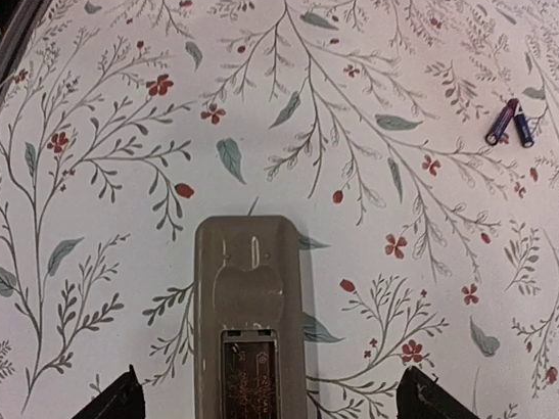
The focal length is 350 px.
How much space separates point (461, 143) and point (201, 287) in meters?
0.19

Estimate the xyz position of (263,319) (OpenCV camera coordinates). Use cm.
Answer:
(-0.7, 4.6, 14.2)

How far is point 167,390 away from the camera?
14.4cm

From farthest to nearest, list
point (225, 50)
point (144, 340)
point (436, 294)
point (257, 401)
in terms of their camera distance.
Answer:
point (225, 50) → point (436, 294) → point (144, 340) → point (257, 401)

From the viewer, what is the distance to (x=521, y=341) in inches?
6.53

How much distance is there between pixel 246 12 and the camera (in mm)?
250

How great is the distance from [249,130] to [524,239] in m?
0.19

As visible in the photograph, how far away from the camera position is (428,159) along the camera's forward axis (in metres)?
0.21

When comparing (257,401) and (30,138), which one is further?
(30,138)

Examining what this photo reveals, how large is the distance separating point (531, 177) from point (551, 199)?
24 mm

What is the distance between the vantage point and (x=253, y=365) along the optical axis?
0.14m

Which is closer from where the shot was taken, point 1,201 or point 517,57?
point 1,201

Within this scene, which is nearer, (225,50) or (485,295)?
(485,295)

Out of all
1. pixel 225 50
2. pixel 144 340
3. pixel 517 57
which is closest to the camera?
pixel 144 340

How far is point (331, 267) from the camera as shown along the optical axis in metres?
0.18

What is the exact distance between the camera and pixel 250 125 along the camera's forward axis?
205 mm

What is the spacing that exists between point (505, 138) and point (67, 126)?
0.31 meters

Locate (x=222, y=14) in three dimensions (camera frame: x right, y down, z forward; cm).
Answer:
(-4.4, -15.6, 24.7)

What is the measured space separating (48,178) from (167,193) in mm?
80

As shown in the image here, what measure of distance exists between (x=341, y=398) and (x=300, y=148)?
0.14 meters

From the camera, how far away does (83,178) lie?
0.18 metres

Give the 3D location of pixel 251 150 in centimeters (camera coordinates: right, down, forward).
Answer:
(-1.6, -3.4, 19.8)

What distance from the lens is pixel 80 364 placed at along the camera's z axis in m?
0.14
